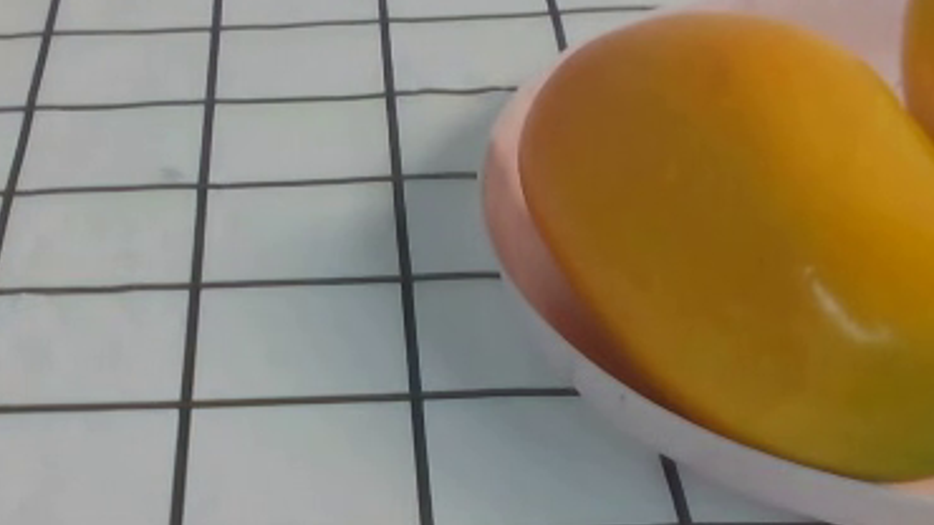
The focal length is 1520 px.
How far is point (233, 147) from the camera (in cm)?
39.3
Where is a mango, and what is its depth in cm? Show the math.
Pixel: (803, 283)
Edge pixels: (643, 388), (922, 132)
Apparent span = √((922 − 643)² + (388 − 132)²) = 379 px
Actual span ≈ 6.7 cm
Depth = focal length × actual span / apparent span = 1520 × 6.7 / 379 = 26.9 cm
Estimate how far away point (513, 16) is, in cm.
43.4
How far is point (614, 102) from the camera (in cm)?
29.4
